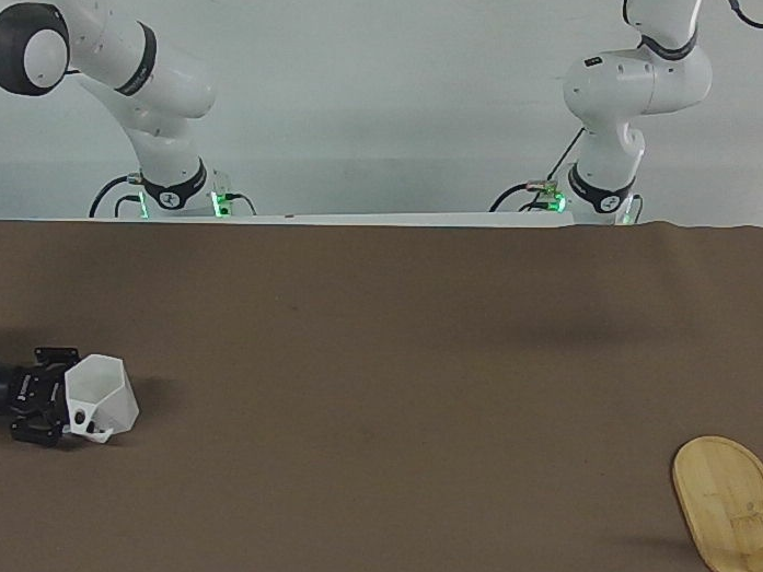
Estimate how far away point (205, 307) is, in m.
1.129
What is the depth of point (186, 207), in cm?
129.4
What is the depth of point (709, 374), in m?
1.062
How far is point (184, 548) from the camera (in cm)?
88.7
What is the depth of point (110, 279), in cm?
116.1
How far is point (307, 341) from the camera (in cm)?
108.8
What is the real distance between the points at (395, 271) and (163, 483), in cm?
52.3
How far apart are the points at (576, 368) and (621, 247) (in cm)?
28.8
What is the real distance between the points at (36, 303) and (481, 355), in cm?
74.2
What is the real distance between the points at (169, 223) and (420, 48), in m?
0.791
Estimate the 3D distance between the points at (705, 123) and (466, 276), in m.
1.098
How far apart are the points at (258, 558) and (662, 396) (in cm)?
64.6
